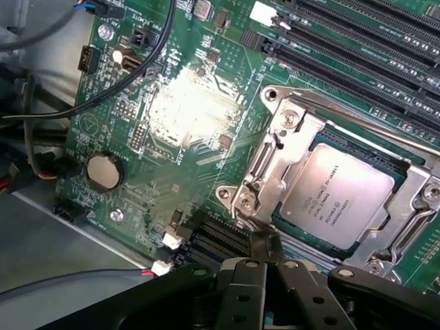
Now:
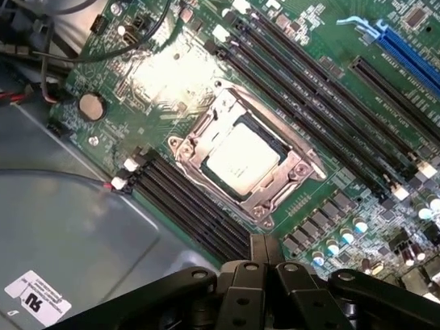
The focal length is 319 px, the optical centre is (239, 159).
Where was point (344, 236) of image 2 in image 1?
out of view
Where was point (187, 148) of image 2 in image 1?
[246, 198]
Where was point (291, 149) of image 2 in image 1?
[409, 164]
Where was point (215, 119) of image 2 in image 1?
[280, 146]
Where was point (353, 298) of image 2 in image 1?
on the gripper
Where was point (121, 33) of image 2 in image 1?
[118, 60]
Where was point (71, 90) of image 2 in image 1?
[74, 157]
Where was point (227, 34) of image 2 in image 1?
[273, 13]
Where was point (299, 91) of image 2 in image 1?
[403, 71]
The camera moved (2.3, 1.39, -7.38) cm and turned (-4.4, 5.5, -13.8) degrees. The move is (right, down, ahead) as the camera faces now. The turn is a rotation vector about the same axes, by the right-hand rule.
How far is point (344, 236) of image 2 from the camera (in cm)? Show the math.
Match in image 1: out of view, so can't triangulate
Estimated depth ≈ 22.1 cm
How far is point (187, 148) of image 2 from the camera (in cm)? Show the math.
Match in image 1: (246, 198)
Lens distortion: small
Without the rotation = (246, 198) rotated by (4.4, -5.5, 13.8) degrees = (209, 171)
Shift in y = 171 − 148 = 23 px
Pixels from centre = 171 − 159 = 12 px
Depth = (focal length × move down − pixels from centre × move ahead) / shift = (319 × 1.39 − 12 × (-7.38)) / 23 = (443.41 − (-88.56)) / 23 = 531.97 / 23 = 23.1 cm
